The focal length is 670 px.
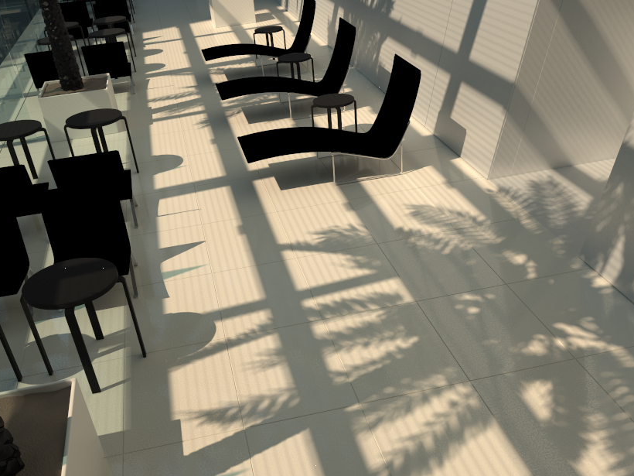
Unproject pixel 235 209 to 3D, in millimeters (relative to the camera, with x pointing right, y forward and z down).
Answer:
(-918, 7745, -309)

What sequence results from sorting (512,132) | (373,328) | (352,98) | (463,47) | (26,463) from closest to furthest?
(26,463) < (373,328) < (512,132) < (463,47) < (352,98)

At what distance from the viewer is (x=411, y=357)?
5038 mm

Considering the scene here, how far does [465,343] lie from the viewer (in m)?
5.14

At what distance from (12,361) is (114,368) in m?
0.75

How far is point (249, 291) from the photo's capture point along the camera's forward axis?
6.10 metres

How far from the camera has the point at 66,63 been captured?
34.2ft

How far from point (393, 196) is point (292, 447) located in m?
4.04

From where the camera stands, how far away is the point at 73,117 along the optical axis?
28.5 ft

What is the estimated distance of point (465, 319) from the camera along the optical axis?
5439 millimetres

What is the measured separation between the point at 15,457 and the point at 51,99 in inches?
308

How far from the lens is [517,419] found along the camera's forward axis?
14.2 feet

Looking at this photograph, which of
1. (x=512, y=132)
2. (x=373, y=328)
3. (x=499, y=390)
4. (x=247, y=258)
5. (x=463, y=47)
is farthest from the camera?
(x=463, y=47)

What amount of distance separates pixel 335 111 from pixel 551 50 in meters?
3.82

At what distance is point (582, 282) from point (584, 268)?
264 millimetres

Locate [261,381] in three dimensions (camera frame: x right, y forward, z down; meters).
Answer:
(-0.41, 4.91, 1.06)

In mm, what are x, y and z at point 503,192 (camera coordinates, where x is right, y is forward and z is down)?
(2048, 7576, -485)

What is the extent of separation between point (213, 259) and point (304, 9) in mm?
7852

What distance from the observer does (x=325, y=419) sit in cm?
448

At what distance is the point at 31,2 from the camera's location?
15007mm

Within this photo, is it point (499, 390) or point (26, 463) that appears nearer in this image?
point (26, 463)

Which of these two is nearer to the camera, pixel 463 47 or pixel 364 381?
pixel 364 381

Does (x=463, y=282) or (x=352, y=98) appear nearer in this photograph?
(x=463, y=282)
